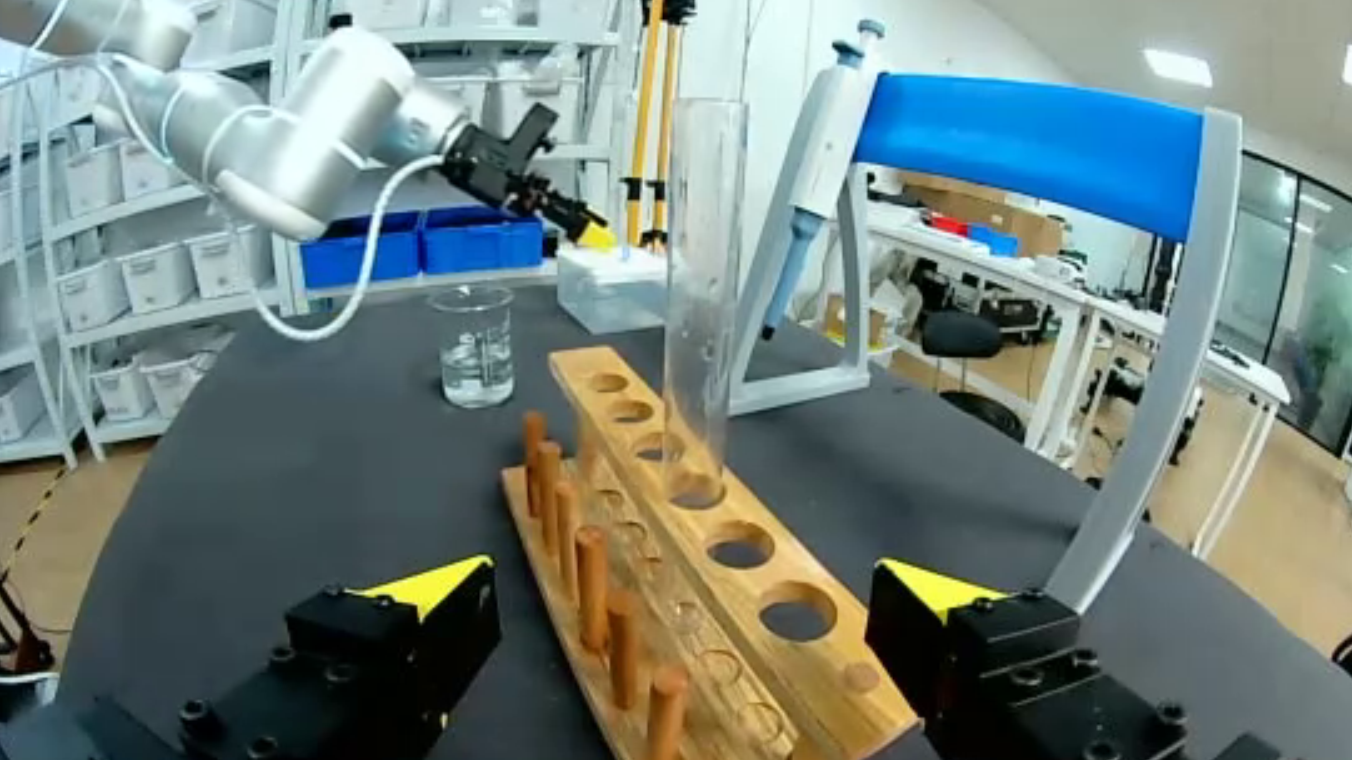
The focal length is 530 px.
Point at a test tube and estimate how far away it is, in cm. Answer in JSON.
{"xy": [708, 128], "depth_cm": 13.0}
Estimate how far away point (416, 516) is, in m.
0.27
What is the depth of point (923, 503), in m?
0.32
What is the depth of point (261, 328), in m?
0.51
